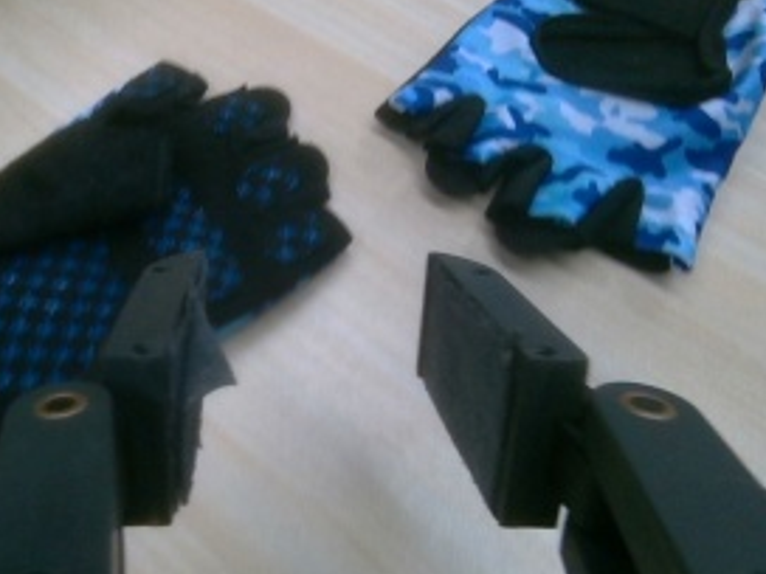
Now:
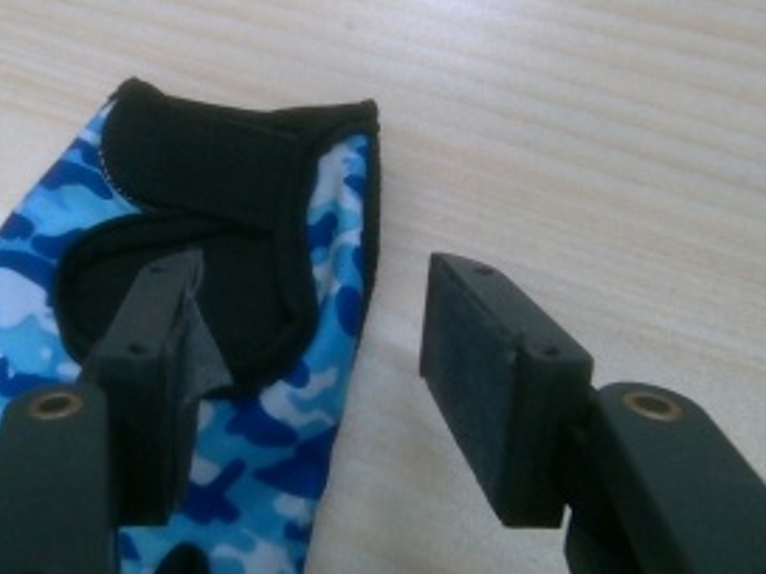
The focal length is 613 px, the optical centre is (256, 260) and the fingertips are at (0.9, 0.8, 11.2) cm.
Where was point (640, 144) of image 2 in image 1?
out of view
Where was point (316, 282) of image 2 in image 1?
[729, 67]
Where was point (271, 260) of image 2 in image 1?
[693, 52]
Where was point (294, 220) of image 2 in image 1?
[715, 32]
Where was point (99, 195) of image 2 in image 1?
out of view
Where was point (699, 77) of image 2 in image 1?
out of view
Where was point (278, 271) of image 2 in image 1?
[703, 54]
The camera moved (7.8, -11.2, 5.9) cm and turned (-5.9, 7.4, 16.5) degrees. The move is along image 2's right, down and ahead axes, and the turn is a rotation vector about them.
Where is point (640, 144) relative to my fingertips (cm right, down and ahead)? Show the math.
Same point in image 1: out of view, so can't triangulate
Estimated depth ≈ 14.8 cm
Right of the camera = (x - centre x) · depth / focal length = (640 - 256) · 14.8 / 613 = 9.3 cm
Down from the camera = (y - centre y) · depth / focal length = (144 - 260) · 14.8 / 613 = -2.8 cm
From the fingertips = (right, down, depth) - fingertips = (9.3, -2.8, 14.8) - (0.9, 0.8, 11.2) = (8.4, -3.6, 3.6) cm
Between the fingers? no
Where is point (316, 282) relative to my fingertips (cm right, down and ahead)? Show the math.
Same point in image 1: (729, 67)
Lens distortion: small
With the camera's turn undone = (729, 67) rotated by (5.9, -7.4, -16.5) degrees = (555, -99)
Shift in y = -99 - 282 = -381 px
Pixels from centre = -99 - 260 = -359 px
Depth = (focal length · move down - pixels from centre · move ahead) / shift = (613 · (-11.2) - (-359) · 5.9) / (-381) = (-6865.6 - (-2118.1)) / (-381) = -4747.5 / (-381) = 12.5 cm
Right of the camera = (x - centre x) · depth / focal length = (316 - 256) · 12.5 / 613 = 1.2 cm
Down from the camera = (y - centre y) · depth / focal length = (282 - 260) · 12.5 / 613 = 0.4 cm
From the fingertips = (right, down, depth) - fingertips = (1.2, 0.4, 12.5) - (0.9, 0.8, 11.2) = (0.3, -0.4, 1.3) cm
Between the fingers? maybe
